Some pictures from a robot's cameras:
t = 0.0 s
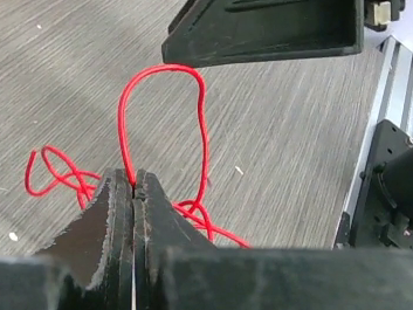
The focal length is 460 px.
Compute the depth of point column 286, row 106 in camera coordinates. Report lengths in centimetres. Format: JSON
{"estimate_cm": 45.0}
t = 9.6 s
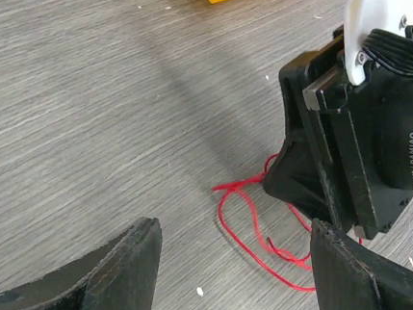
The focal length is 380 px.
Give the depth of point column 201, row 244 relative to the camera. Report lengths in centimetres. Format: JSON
{"estimate_cm": 23.8}
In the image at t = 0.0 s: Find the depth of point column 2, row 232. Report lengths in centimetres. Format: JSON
{"estimate_cm": 24.4}
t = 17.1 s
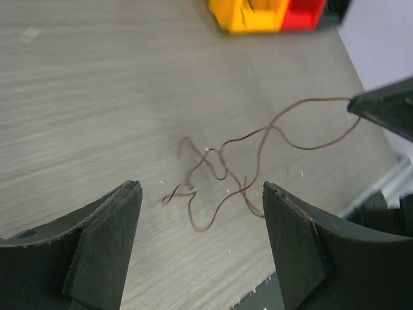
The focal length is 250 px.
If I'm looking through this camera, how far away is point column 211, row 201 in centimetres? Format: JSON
{"estimate_cm": 32.7}
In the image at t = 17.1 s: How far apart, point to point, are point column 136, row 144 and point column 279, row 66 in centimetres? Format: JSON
{"estimate_cm": 32.0}
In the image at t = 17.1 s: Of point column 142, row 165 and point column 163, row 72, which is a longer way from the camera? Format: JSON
{"estimate": "point column 163, row 72"}
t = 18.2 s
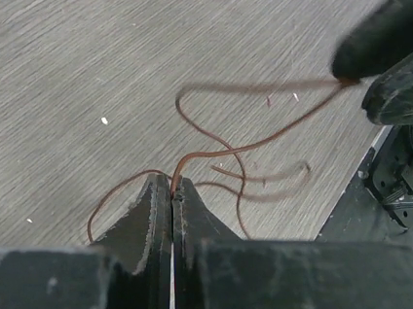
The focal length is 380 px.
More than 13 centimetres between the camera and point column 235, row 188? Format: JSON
{"estimate": true}
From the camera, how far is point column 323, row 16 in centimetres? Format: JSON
{"estimate_cm": 40.5}
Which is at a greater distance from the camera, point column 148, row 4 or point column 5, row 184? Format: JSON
{"estimate": "point column 148, row 4"}
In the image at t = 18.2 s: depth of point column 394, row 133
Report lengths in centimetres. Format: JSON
{"estimate_cm": 41.4}
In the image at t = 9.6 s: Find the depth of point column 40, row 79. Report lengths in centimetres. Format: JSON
{"estimate_cm": 24.1}
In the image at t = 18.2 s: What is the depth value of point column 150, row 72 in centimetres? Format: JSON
{"estimate_cm": 28.2}
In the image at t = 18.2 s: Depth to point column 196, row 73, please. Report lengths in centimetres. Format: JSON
{"estimate_cm": 30.4}
